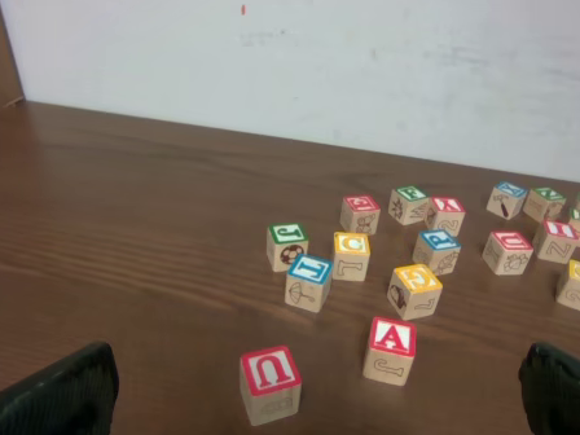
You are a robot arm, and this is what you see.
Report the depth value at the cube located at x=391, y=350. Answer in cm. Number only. 26.9
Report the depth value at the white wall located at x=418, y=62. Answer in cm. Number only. 53.9
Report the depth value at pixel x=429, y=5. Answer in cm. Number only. 50.3
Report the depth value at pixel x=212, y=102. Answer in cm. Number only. 62.5
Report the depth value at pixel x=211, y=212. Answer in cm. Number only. 44.4
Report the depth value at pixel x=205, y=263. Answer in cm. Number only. 37.7
